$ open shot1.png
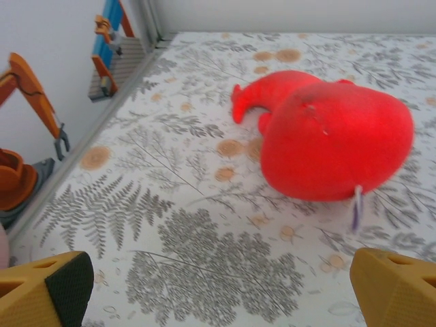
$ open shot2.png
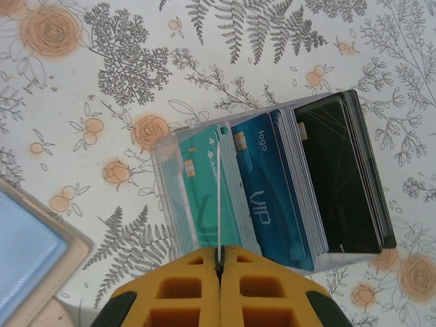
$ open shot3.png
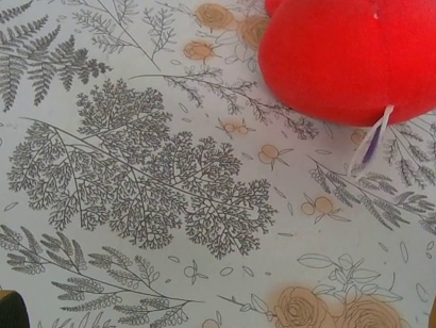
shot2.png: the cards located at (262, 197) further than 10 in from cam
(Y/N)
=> N
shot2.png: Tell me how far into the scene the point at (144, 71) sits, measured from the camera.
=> 8.2 in
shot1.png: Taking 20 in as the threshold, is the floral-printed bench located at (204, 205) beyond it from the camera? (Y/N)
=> N
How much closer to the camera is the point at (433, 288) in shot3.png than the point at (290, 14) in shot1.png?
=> 10.1 in
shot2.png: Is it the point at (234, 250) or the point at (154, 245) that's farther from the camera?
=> the point at (154, 245)
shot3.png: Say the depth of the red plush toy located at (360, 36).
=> 8.5 in
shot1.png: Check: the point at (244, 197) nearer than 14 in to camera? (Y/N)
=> Y
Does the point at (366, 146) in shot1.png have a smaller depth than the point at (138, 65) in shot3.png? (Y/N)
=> Y
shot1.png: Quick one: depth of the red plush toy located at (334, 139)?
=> 7.8 in
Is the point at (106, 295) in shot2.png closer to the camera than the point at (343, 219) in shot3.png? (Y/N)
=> Y
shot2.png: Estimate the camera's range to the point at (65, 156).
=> 7.6 in
